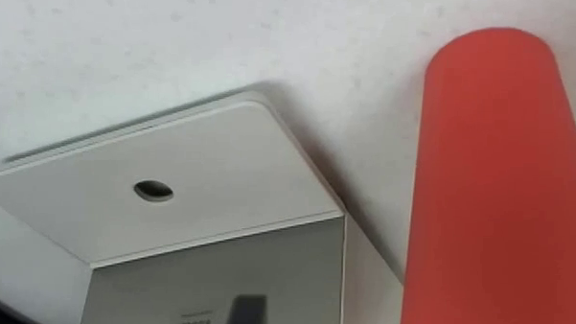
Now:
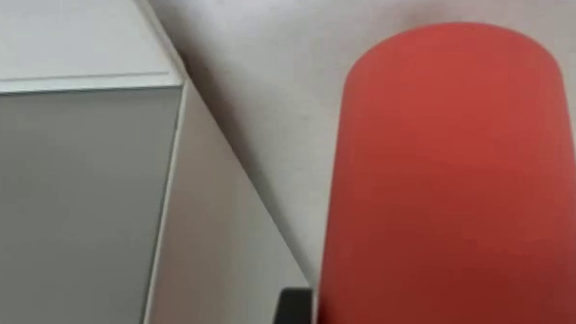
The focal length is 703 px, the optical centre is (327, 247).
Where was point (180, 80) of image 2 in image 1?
[342, 212]
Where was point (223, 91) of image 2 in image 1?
[367, 216]
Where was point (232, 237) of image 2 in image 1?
[384, 305]
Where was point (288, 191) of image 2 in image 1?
hidden
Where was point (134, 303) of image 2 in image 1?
out of view
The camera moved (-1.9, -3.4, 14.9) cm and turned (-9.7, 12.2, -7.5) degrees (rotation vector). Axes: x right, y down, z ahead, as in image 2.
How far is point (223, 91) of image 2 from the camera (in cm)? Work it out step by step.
In image 1: (367, 216)
Lens distortion: small
With the camera's turn undone = (367, 216) rotated by (9.7, -12.2, 7.5) degrees = (228, 89)
Disparity in x = 228 - 223 = 5 px, too small to triangulate
Depth by eye ~ 26.4 cm
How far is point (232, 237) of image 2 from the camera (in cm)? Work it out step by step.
In image 1: (384, 305)
Lens distortion: small
With the camera's turn undone = (384, 305) rotated by (9.7, -12.2, 7.5) degrees = (233, 183)
Disparity in y = 183 - 237 = -54 px
Pixels from centre = 183 - 247 = -64 px
Depth = (focal length * move down - pixels from centre * move ahead) / disparity = (703 * (-3.4) - (-64) * 14.9) / (-54) = (-2390.2 - (-953.6)) / (-54) = -1436.6 / (-54) = 26.6 cm
